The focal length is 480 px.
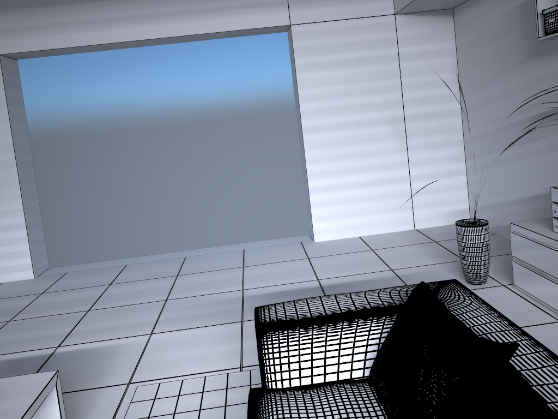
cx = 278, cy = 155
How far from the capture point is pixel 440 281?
205cm

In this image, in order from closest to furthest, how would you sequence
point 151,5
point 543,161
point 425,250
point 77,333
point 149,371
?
point 149,371, point 77,333, point 543,161, point 425,250, point 151,5

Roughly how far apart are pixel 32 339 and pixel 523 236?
11.0ft

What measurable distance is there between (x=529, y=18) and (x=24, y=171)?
4.79 m

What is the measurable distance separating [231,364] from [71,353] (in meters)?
1.10

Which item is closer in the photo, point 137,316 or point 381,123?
point 137,316

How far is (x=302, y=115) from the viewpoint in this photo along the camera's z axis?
487 cm

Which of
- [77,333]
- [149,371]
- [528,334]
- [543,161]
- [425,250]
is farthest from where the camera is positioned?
[425,250]

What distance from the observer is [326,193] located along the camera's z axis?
16.2 feet

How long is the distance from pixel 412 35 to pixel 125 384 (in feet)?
13.2

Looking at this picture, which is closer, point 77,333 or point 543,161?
point 77,333

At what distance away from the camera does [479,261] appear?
329cm

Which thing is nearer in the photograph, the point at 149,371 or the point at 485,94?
the point at 149,371

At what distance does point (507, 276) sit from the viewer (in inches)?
137

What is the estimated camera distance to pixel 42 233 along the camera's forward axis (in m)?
5.11

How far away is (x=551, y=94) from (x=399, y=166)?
5.72 ft

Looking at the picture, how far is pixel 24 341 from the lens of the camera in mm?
3279

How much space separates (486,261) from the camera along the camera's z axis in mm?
3304

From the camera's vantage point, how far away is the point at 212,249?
5.16 meters

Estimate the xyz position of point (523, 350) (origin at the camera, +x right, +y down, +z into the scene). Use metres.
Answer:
(0.73, 0.58, 1.44)

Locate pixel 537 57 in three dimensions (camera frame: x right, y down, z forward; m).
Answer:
(1.94, -0.74, 3.61)

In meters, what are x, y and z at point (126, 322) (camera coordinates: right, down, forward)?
(-1.08, 1.18, 3.41)

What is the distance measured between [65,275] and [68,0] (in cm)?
269
